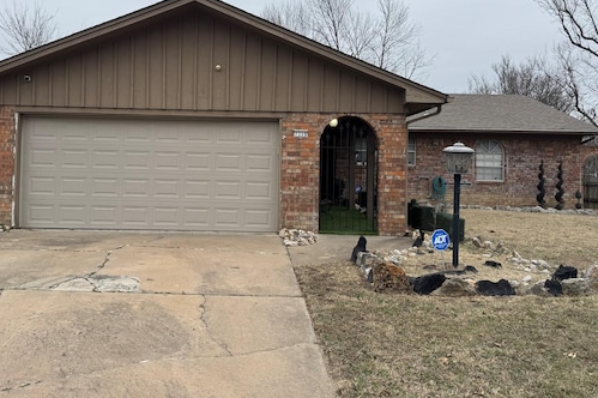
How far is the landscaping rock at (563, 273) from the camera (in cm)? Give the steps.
Endpoints: (551, 275), (578, 275)
Real size ≈ 32.0 cm
Size in pixels = 578 - 551 = 27 px
Focal length ≈ 470 px
Depth = focal length × real size / size in pixels = 470 × 32.0 / 27 = 557.0 cm
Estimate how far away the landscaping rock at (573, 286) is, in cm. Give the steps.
Endpoints: (562, 289), (589, 284)
Real size ≈ 30.7 cm
Size in pixels = √((589 - 562)² + (289 - 284)²) = 27 px
Depth = focal length × real size / size in pixels = 470 × 30.7 / 27 = 534.4 cm
